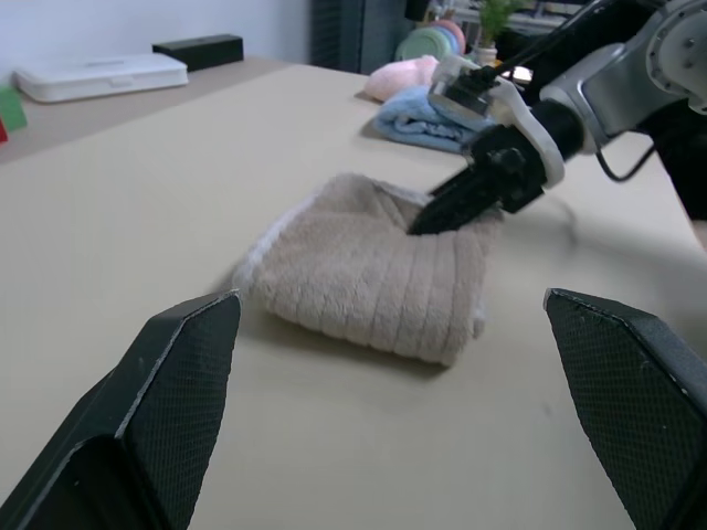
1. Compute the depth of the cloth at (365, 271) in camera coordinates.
233 millimeters.
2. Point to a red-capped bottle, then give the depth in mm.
Not in this picture.
